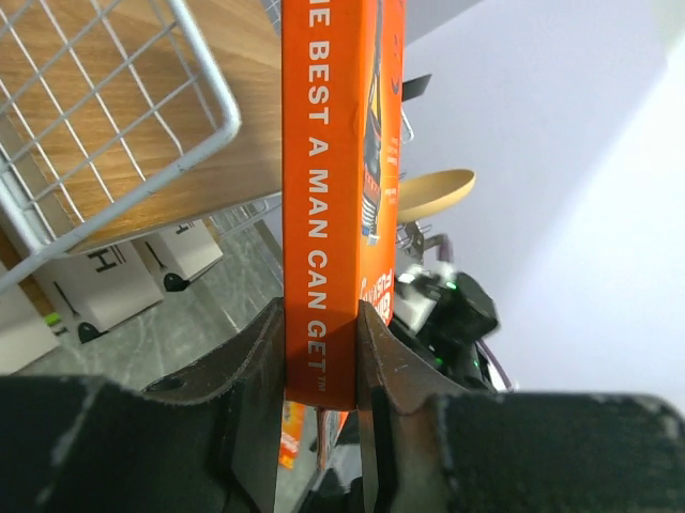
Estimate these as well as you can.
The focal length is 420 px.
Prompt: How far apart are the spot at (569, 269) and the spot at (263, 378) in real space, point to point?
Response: 90.4 centimeters

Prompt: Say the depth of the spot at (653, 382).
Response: 84.6 centimeters

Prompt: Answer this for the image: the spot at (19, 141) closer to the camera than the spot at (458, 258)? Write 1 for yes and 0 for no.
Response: 1

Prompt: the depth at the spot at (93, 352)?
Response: 54.6 centimeters

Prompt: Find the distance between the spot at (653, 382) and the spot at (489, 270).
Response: 39.6 centimeters

